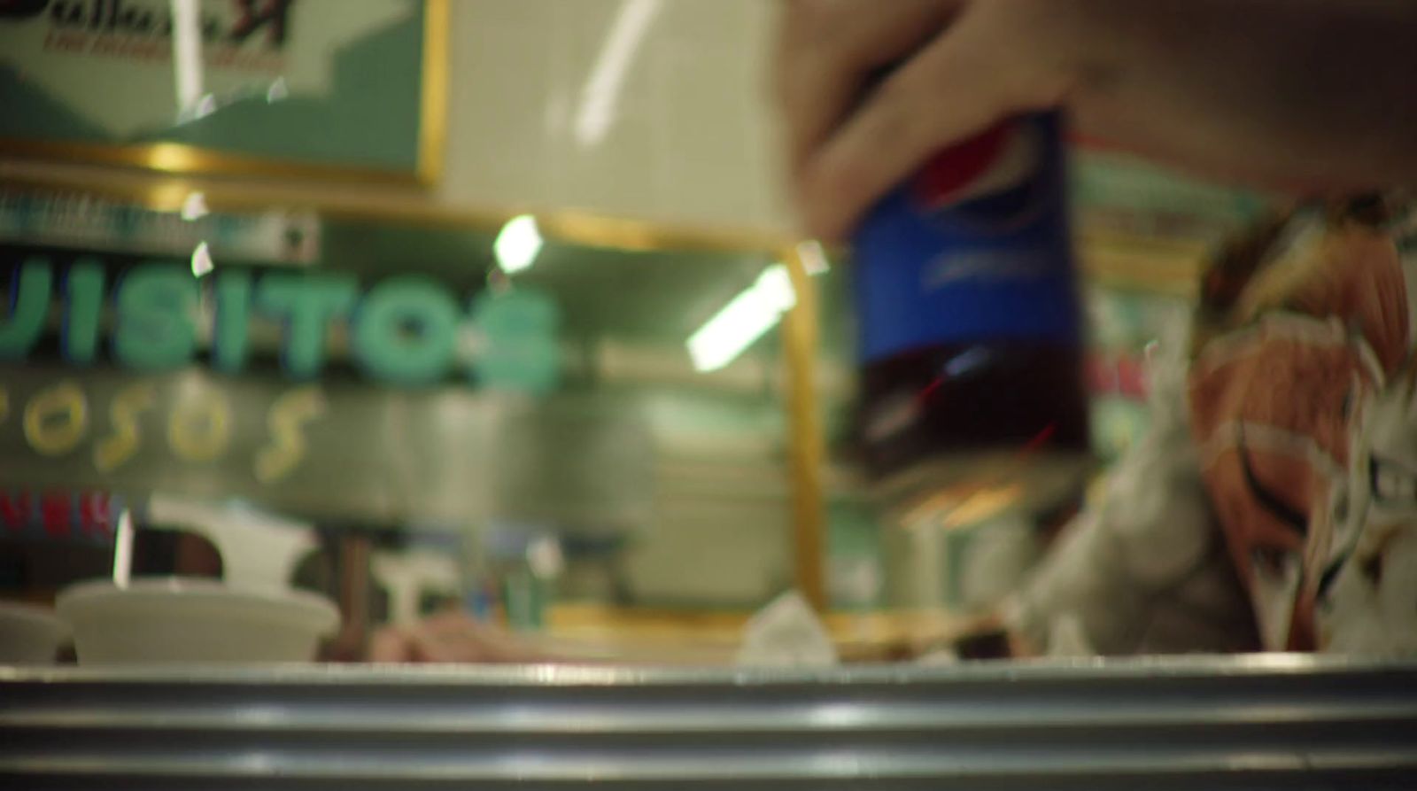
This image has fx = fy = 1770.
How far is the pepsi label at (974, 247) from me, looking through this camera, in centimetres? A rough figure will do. Its depth is about 60 centimetres.
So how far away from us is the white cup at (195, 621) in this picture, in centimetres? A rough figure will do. Roughly 62 centimetres from the viewpoint.
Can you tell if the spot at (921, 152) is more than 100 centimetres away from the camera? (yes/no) No.
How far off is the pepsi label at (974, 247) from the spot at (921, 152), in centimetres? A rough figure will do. Around 4 centimetres.
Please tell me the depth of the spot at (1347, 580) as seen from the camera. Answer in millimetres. It's 731 millimetres away.
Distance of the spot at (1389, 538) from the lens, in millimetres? Approximately 702 millimetres.
